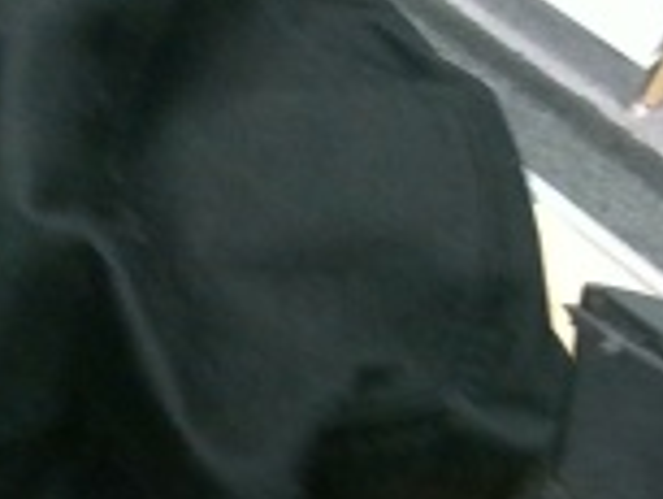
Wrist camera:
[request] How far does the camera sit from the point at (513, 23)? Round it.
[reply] approx. 1.7 m
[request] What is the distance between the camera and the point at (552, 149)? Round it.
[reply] approx. 1.6 m
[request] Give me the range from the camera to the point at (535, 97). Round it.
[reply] approx. 1.7 m
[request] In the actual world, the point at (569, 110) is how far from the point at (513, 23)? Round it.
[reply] approx. 0.2 m
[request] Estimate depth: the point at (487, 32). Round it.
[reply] approx. 1.7 m
